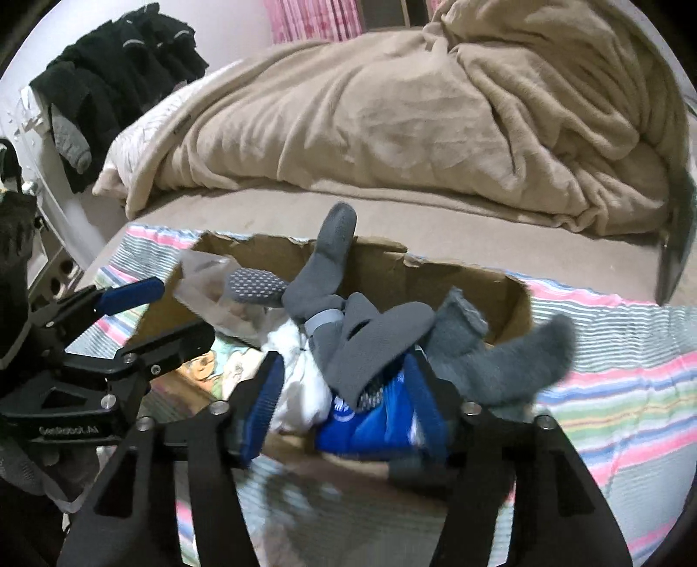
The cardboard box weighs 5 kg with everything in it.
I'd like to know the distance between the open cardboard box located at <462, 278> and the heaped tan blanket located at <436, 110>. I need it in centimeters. around 23.8 cm
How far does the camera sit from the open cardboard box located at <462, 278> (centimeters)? around 14.1 cm
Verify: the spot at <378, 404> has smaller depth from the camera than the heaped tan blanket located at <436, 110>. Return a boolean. true
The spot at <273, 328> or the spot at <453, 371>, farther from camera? the spot at <273, 328>
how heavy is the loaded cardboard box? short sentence The loaded cardboard box weighs 5 kg.
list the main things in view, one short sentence There's an open cardboard box holding grey gloves, a blue package and plastic packaging, plus a striped cloth, a tan blanket, dark clothing, a pink curtain and black gripper parts.
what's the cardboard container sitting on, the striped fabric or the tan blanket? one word fabric
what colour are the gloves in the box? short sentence The gloves are dark grey.
